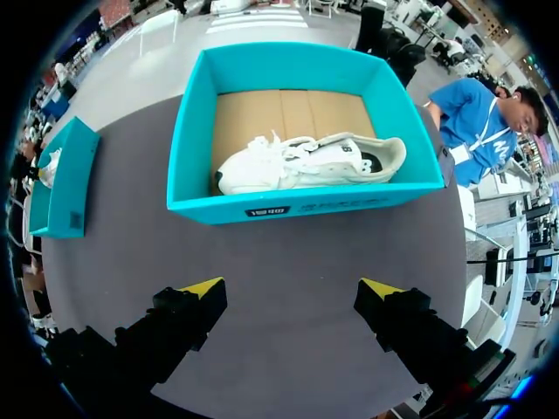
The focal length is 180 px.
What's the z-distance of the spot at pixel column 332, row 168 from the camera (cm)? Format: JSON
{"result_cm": 21.7}
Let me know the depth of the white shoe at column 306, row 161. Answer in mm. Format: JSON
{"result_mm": 229}
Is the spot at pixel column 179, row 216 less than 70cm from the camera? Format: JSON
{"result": true}
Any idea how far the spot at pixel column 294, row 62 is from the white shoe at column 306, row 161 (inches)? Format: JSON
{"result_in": 9.4}
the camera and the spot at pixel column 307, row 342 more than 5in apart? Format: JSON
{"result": true}
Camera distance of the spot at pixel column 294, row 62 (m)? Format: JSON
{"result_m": 0.273}
